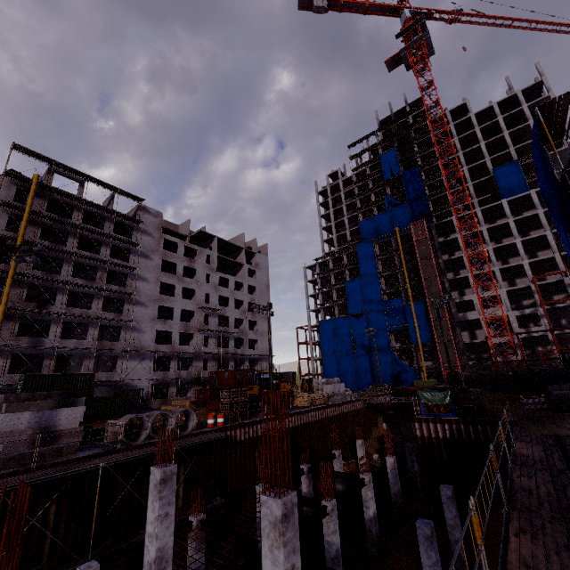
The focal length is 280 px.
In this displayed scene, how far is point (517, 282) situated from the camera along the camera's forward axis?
168 feet

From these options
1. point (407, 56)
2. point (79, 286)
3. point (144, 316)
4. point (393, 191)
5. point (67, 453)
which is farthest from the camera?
point (393, 191)

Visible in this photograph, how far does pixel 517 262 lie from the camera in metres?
51.7

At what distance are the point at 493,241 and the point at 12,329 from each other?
247ft

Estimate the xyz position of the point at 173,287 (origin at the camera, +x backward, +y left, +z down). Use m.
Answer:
(-51.62, 20.25, 0.40)

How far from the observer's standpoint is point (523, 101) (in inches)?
2217

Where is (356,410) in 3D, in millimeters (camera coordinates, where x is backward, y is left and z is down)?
(-39562, -9952, 17370)

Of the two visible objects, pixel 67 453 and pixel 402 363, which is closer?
pixel 67 453

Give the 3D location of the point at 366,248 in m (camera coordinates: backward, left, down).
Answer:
(-64.56, -18.46, -8.37)

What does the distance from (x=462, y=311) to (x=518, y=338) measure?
1265cm

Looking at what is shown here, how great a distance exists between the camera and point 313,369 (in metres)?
68.6

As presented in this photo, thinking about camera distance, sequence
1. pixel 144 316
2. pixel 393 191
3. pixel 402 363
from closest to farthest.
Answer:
pixel 144 316 → pixel 402 363 → pixel 393 191

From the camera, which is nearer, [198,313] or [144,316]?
[144,316]

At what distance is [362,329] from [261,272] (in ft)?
86.4

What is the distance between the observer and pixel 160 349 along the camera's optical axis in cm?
4431

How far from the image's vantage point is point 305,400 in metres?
33.1

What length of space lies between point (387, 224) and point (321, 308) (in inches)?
998

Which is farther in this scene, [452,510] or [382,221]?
[382,221]

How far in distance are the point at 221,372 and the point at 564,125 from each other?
45912mm

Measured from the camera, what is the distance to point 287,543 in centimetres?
613

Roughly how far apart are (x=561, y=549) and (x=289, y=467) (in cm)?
531

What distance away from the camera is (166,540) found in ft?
28.9

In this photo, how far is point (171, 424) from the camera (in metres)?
19.9
